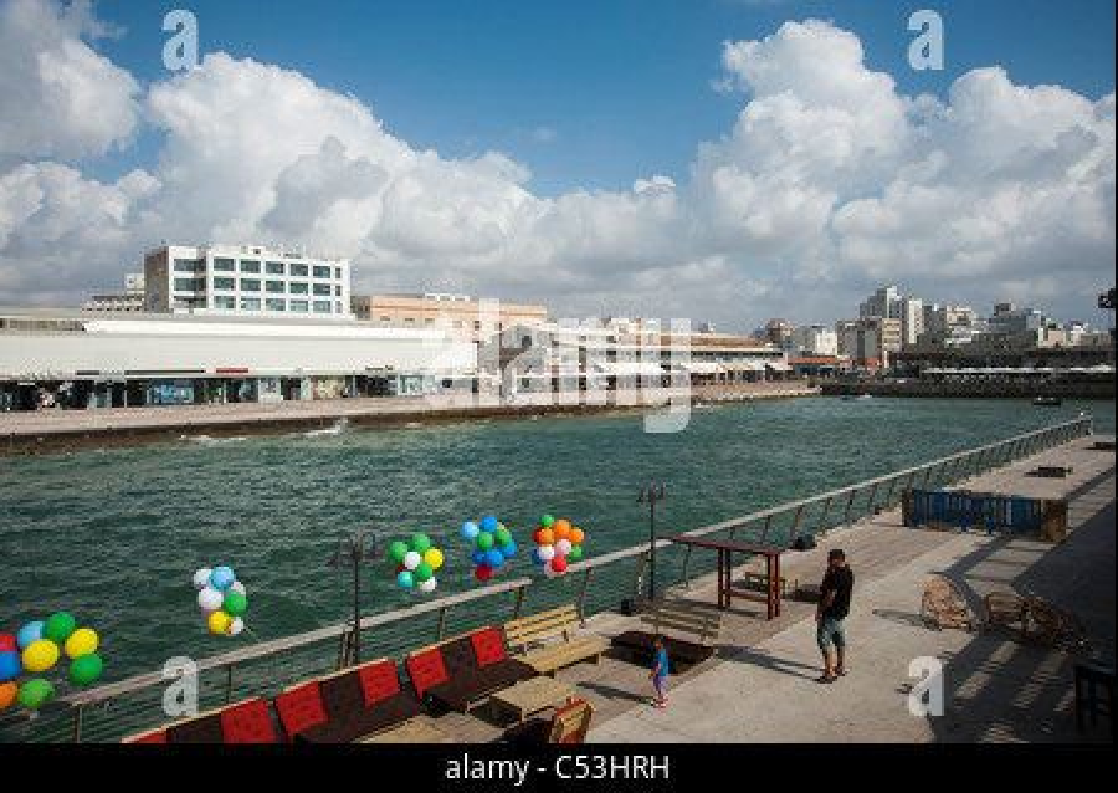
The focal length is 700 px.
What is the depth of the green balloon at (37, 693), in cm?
632.8
